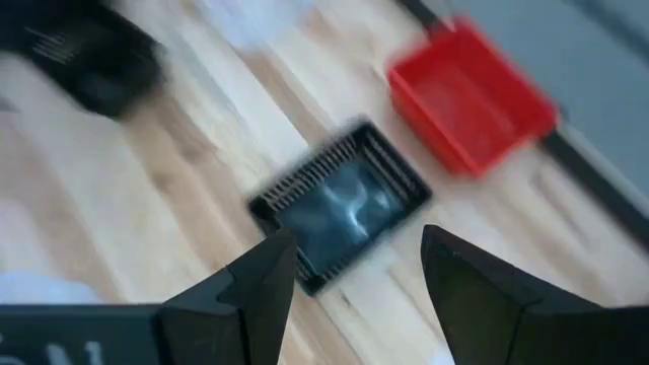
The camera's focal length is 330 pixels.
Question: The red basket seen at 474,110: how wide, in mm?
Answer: 161

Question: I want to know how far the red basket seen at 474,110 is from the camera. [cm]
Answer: 41.2

